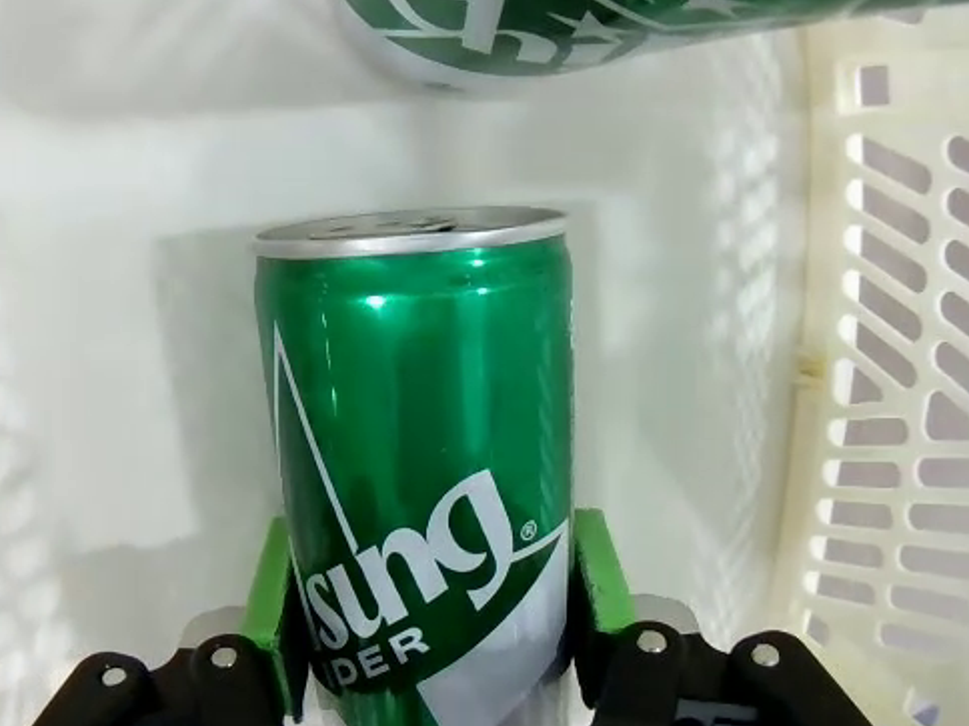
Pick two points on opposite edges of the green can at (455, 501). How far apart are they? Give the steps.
Actual size ≈ 4.6 cm
Edge pixels: (286, 504), (572, 500)
Apparent size = √((572 − 286)² + (504 − 500)²) = 286 px
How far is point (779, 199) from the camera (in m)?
0.168
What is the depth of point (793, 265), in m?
0.173
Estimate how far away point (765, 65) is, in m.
0.159
